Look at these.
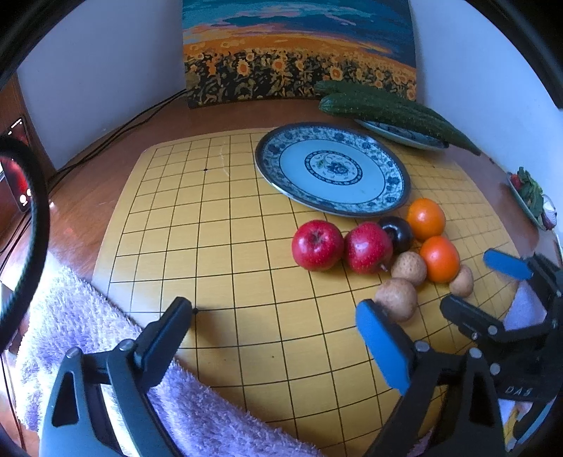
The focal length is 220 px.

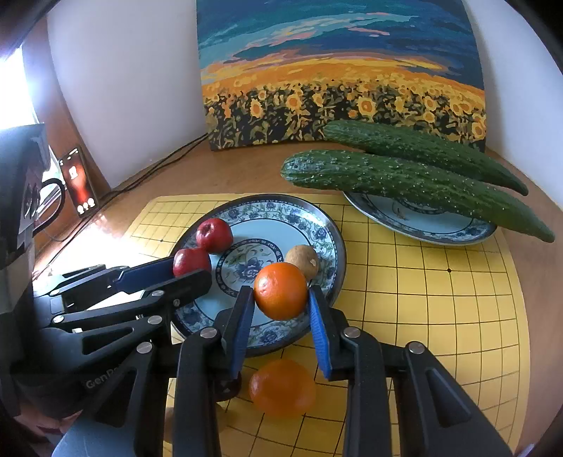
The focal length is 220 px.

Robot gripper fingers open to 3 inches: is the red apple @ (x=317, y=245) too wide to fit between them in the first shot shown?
no
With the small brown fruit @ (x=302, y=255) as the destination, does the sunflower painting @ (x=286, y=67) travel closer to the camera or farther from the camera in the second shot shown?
closer
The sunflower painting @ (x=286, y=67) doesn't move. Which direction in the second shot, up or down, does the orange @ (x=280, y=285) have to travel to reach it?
up
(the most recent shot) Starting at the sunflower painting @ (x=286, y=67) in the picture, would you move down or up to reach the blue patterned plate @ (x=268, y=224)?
down
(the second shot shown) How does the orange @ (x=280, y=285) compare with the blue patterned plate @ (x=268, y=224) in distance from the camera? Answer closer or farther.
closer
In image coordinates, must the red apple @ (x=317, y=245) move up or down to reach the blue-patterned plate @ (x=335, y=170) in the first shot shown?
up
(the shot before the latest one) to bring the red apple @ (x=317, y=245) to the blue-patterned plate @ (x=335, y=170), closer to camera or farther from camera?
farther
